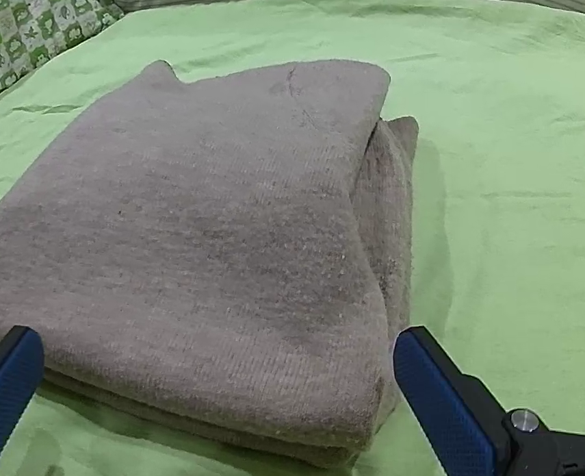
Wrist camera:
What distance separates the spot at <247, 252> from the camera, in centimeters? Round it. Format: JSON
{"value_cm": 15}
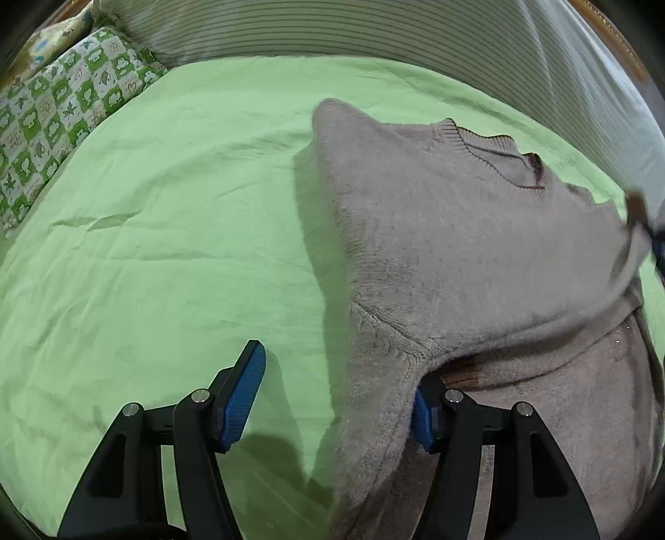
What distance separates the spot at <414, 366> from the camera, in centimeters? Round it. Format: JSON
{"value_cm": 9}
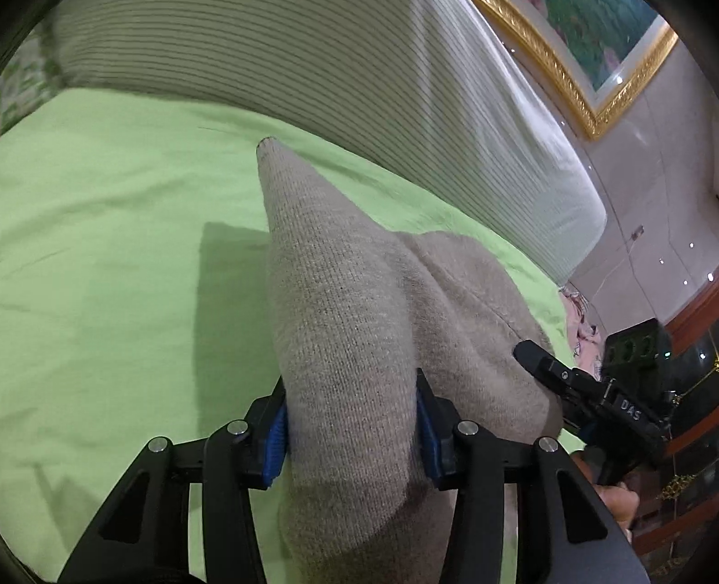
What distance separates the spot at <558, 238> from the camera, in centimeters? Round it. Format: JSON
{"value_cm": 60}
